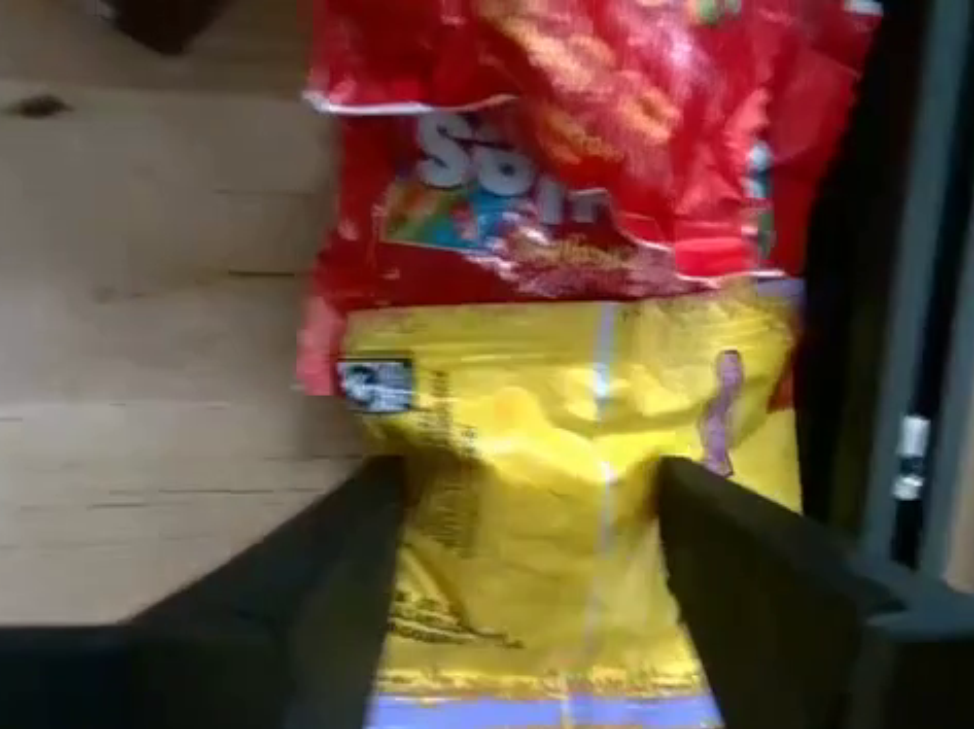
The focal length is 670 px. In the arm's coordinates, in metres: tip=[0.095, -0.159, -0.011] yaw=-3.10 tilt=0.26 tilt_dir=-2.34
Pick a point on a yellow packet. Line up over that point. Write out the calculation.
Yellow packet: pixel (575, 474)
Where the gripper would land: (538, 483)
Error right in the picture ≈ 0.001 m
Error up in the picture ≈ 0.006 m
Picture right, in the arm's axes = (cos(yaw), sin(yaw)) = (cos(-3.10), sin(-3.10)) = (-0.999, -0.042)
Picture up, in the arm's axes = (-sin(yaw), cos(yaw)) = (0.042, -0.999)
Move = error right * picture right + error up * picture up = 0.001 * (-0.999, -0.042) + 0.006 * (0.042, -0.999) = (-0.001, -0.006) m
New position = tip + move = (0.095, -0.159) + (-0.001, -0.006) = (0.094, -0.165) m
Distance to move = sqrt((-0.001)^2 + (-0.006)^2) = 0.006 m
Already lined up (within 0.02 m)? 0.006 < 0.02, so yes
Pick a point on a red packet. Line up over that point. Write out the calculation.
Red packet: pixel (575, 134)
Where the gripper would land: (538, 483)
Error right in the picture ≈ -0.003 m
Error up in the picture ≈ 0.051 m
Picture right, in the arm's axes = (cos(yaw), sin(yaw)) = (cos(-3.10), sin(-3.10)) = (-0.999, -0.042)
Picture up, in the arm's axes = (-sin(yaw), cos(yaw)) = (0.042, -0.999)
Move = error right * picture right + error up * picture up = -0.003 * (-0.999, -0.042) + 0.051 * (0.042, -0.999) = (0.005, -0.051) m
New position = tip + move = (0.095, -0.159) + (0.005, -0.051) = (0.100, -0.210) m
Distance to move = sqrt(0.005^2 + (-0.051)^2) = 0.051 m
Already lined up (within 0.02 m)? 0.051 >= 0.02, so no
